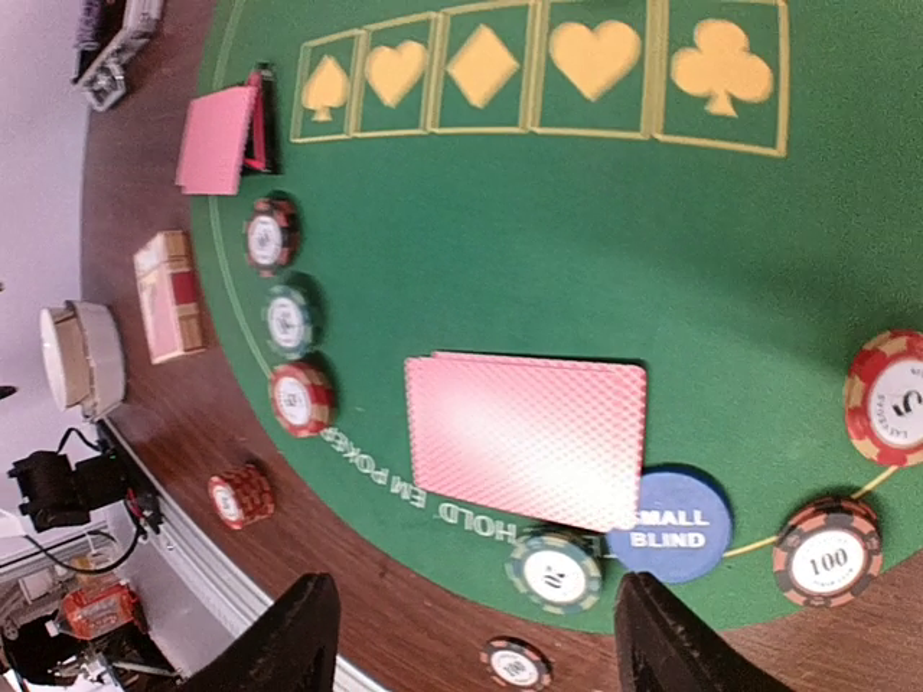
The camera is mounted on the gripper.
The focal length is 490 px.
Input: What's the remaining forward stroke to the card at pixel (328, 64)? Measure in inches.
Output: 7.4 in
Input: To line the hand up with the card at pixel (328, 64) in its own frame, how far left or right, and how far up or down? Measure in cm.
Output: left by 7.3 cm and up by 13.0 cm
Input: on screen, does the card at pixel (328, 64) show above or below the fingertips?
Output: above
